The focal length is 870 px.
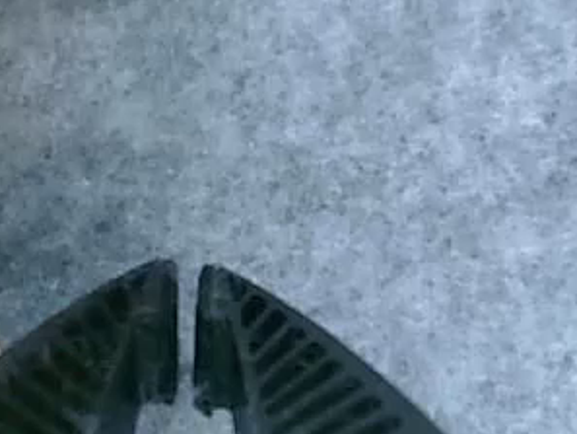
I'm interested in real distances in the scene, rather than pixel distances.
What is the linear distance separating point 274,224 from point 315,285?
1.1 centimetres

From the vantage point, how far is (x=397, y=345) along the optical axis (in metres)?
0.138

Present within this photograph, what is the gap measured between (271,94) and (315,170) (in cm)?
1.4

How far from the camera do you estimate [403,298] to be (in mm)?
138

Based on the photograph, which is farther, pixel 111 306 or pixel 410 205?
pixel 410 205

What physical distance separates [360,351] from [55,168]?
0.179 ft

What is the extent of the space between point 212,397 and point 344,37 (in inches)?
2.33

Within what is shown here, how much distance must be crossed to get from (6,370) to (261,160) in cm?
5.2

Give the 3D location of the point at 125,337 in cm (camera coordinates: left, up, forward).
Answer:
(2.1, -1.5, 11.1)

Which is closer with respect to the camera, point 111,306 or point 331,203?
point 111,306

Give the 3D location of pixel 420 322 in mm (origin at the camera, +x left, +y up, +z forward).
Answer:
(-20, -16, 138)

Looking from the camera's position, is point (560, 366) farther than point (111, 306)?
Yes

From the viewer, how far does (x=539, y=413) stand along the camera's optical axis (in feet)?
0.459

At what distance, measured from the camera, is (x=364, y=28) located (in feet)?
0.457

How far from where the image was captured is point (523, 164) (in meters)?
0.141

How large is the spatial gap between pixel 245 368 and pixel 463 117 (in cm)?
5.8

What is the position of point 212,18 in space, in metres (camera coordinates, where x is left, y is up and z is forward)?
(0.012, 0.032, 0.137)

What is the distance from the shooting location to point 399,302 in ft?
0.453

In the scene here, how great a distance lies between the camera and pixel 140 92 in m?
0.135

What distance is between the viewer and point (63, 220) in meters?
0.133

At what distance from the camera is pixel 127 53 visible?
13.5 cm
